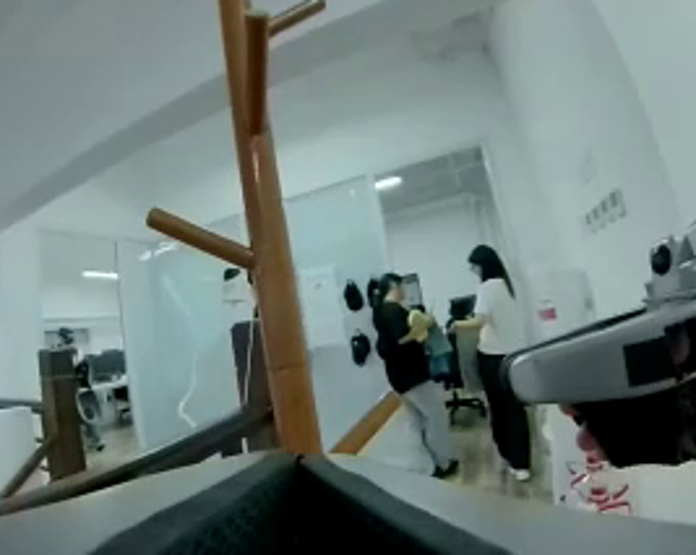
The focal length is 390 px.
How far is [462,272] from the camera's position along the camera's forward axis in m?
3.846

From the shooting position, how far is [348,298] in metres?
3.248

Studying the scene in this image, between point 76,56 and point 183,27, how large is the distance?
789 mm

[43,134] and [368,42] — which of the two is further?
[43,134]

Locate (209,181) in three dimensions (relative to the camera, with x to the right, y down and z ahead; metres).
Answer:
(-1.329, -0.943, 3.581)

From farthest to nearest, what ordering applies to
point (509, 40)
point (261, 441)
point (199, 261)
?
point (199, 261) > point (509, 40) > point (261, 441)

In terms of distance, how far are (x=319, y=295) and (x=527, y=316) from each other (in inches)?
64.58

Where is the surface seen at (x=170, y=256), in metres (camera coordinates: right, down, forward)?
(-1.848, -0.213, 3.833)

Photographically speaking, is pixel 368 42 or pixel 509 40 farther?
pixel 509 40

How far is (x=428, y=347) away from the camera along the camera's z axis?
310.7 cm

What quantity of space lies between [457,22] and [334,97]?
1.183 metres

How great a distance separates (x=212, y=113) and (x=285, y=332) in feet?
4.884

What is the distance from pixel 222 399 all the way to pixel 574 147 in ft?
11.310

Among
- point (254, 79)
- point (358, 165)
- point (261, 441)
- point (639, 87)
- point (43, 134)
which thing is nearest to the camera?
point (254, 79)

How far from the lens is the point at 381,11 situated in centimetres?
110.7

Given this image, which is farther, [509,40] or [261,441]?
[509,40]

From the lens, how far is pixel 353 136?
126.31 inches

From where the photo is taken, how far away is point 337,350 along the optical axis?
3.267 m

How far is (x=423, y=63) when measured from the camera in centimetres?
301.7

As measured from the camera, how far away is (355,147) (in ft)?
10.498

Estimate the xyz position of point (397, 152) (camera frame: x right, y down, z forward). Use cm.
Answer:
(41.2, -100.5, 309.6)

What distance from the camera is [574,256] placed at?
2.090 meters

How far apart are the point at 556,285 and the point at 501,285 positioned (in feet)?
2.566
